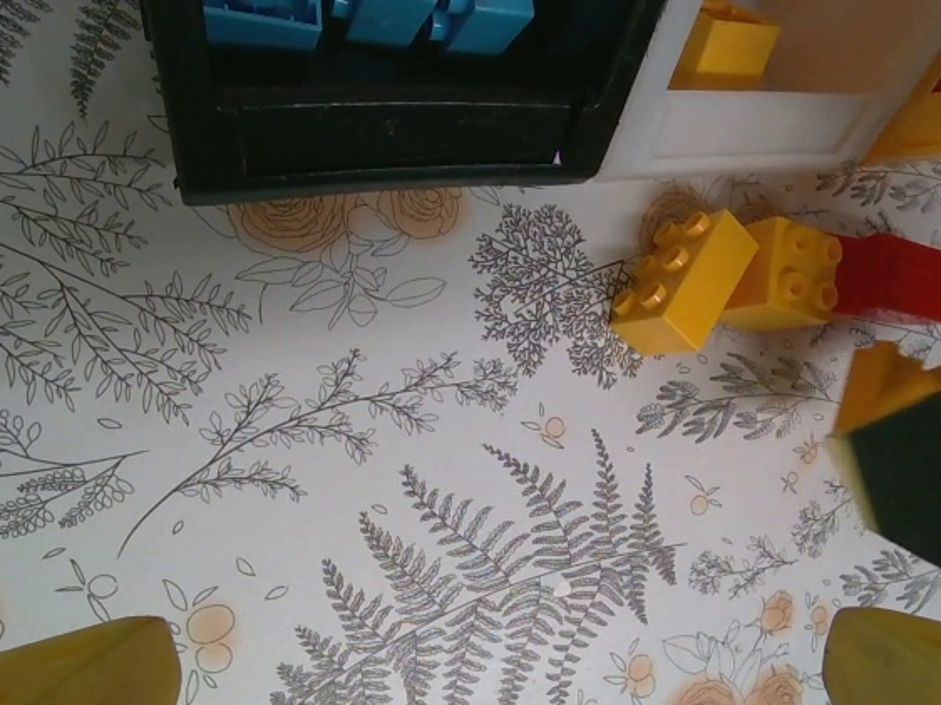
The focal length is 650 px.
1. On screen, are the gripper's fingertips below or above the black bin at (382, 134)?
below
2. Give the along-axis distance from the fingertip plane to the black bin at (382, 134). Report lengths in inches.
4.3 in
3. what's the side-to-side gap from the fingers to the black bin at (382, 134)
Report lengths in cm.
2.9 cm to the left
